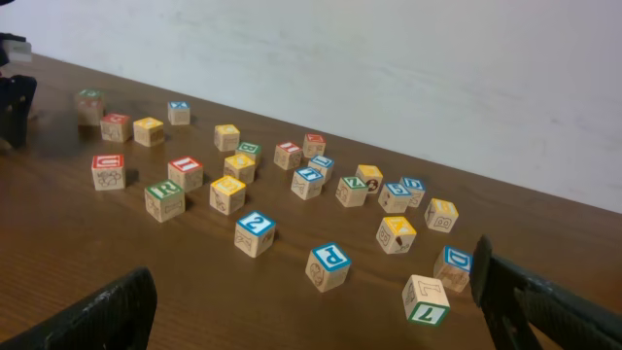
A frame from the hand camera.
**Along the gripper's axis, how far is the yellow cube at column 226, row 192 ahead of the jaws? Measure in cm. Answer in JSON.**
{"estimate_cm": 24.0}

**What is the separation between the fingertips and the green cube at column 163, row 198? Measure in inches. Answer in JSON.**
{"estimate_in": 10.8}

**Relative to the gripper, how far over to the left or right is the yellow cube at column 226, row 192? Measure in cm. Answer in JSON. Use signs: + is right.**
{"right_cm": -9.2}

